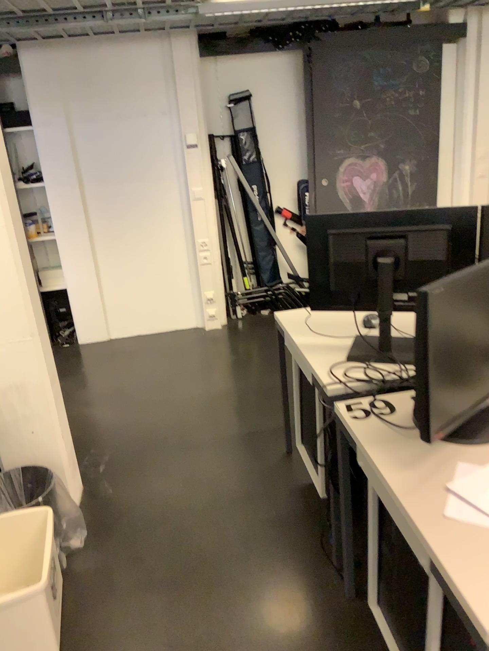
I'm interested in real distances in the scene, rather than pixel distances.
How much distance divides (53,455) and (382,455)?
4.81ft

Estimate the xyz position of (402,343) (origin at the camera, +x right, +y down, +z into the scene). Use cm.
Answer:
(61, 10, 207)

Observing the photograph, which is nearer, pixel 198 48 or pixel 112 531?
pixel 112 531

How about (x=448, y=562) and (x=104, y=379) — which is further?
(x=104, y=379)

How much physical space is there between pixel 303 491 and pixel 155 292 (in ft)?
7.92

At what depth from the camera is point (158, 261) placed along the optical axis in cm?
427

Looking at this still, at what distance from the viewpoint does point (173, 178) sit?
406cm

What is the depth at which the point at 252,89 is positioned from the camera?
427 centimetres

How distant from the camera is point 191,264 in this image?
4.32 metres

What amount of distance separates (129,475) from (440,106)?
362 centimetres

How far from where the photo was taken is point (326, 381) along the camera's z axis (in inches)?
68.8

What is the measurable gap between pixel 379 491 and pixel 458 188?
12.5 feet

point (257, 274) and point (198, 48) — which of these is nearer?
point (198, 48)

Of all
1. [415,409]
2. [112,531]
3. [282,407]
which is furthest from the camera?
[282,407]

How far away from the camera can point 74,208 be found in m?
4.03

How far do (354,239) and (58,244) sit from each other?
292cm

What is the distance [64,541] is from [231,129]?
3.33 meters

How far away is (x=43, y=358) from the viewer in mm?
2180

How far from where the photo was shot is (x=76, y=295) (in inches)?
168

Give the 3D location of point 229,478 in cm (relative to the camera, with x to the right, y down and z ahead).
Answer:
(-7, 74, 251)

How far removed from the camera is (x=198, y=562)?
6.66ft

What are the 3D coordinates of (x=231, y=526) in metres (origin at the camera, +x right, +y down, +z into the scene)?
(-0.05, 0.85, 2.20)

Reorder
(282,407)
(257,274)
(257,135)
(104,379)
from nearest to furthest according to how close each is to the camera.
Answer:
1. (282,407)
2. (104,379)
3. (257,135)
4. (257,274)
